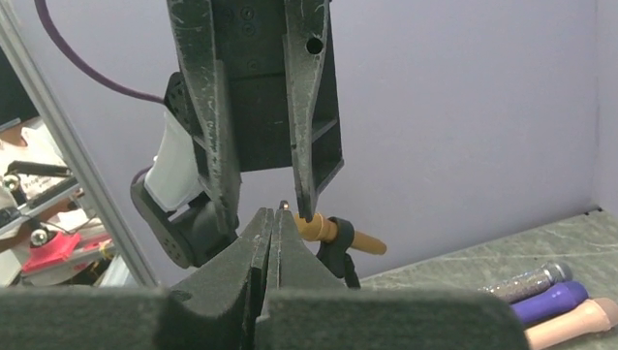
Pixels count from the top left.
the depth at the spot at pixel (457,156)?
896 millimeters from the camera.

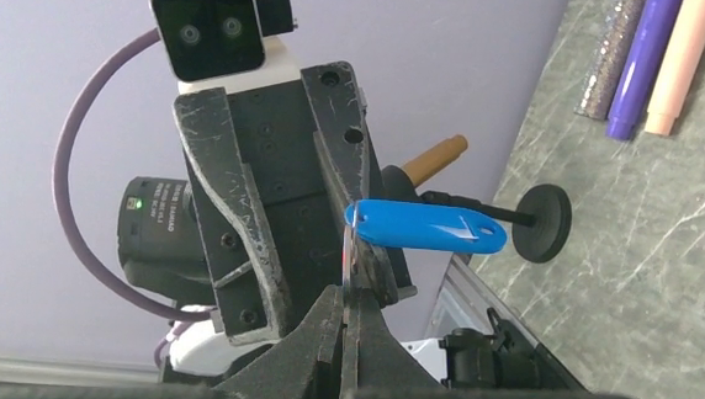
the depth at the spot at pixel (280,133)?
224 millimeters from the camera.

